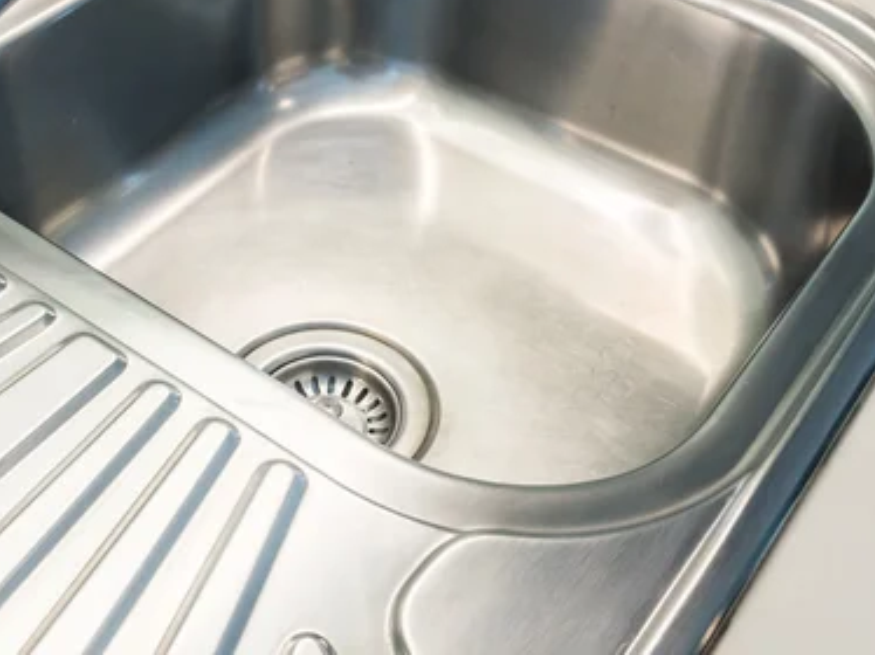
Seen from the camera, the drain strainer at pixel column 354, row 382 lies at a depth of 95 cm.
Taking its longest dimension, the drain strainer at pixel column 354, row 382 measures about 10 cm.
